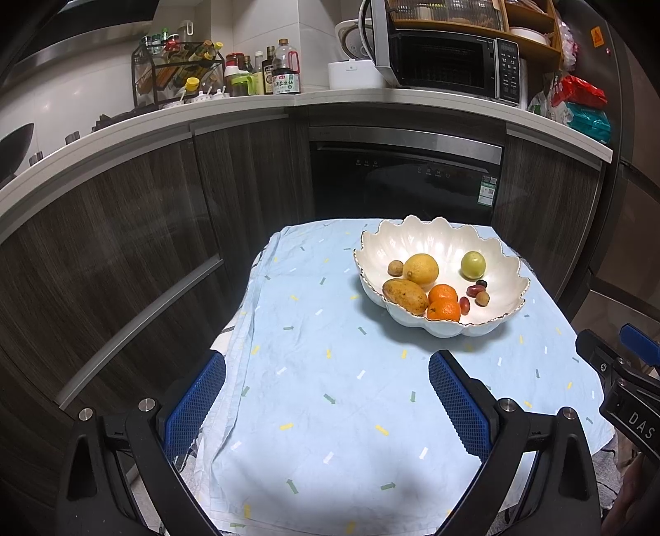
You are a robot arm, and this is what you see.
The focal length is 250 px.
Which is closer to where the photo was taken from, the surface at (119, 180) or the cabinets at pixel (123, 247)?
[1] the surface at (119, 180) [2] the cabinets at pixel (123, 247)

1

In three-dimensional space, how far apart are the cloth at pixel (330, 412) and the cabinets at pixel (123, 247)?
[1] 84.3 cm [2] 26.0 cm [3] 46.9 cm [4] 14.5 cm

3

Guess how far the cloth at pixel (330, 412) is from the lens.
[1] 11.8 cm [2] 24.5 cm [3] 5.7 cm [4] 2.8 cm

2

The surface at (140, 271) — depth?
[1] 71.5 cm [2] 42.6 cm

2

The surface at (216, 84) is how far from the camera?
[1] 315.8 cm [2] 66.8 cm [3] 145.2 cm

2

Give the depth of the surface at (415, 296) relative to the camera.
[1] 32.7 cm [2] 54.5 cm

1

